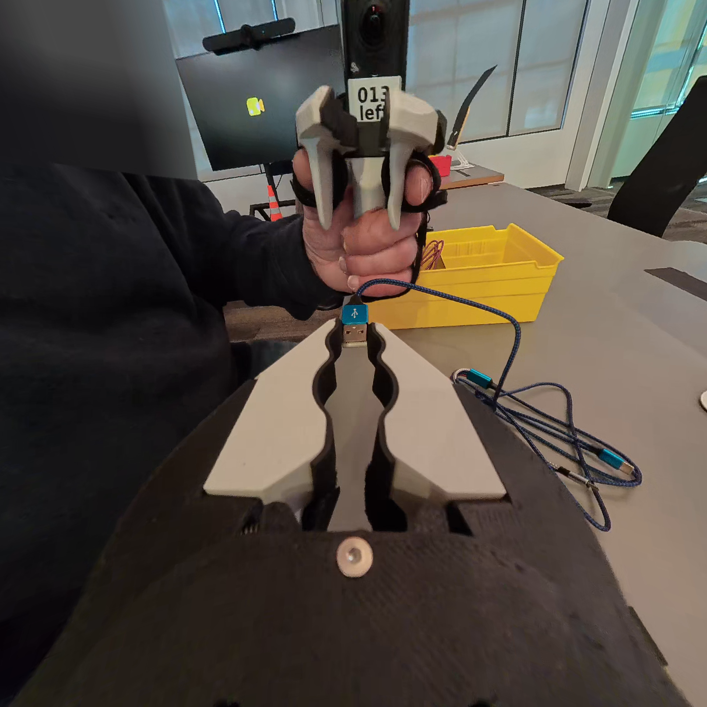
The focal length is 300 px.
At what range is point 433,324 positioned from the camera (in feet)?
1.597

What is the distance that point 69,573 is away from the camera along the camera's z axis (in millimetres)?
197

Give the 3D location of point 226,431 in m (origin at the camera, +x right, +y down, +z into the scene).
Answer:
(-0.033, 0.020, 0.077)

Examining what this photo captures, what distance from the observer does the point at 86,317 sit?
22.0 centimetres

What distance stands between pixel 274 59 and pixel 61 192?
3.855m

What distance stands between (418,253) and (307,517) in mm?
242

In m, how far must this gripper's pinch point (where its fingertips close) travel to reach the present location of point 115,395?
0.197

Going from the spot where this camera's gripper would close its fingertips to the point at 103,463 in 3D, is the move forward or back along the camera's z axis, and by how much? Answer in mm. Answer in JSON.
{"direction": "forward", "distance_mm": 56}

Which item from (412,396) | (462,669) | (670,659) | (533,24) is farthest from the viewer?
(533,24)

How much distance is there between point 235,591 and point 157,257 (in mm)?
312

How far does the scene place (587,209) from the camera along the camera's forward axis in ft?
11.427

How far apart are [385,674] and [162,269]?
0.329m

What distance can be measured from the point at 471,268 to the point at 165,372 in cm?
38.8

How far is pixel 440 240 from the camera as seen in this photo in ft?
1.811

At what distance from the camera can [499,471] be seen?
0.068 metres

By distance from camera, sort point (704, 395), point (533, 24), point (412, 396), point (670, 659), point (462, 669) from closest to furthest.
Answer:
point (462, 669), point (412, 396), point (670, 659), point (704, 395), point (533, 24)

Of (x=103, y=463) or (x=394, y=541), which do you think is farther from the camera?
(x=103, y=463)

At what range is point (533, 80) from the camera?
12.872ft

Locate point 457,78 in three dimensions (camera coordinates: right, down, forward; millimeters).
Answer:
(1396, -3671, 3967)

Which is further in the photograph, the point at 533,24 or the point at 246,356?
the point at 533,24

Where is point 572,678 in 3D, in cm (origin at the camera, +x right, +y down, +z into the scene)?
(2.8, 4.2, 3.8)

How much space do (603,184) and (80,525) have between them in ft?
19.690

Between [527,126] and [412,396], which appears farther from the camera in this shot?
[527,126]

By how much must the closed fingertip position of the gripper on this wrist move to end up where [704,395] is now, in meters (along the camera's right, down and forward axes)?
(0.362, 0.059, 0.154)

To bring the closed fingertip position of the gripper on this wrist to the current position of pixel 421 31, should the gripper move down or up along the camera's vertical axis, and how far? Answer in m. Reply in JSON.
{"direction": "up", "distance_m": 4.039}

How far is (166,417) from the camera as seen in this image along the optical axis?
0.838ft

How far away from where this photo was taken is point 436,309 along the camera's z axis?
0.467 metres
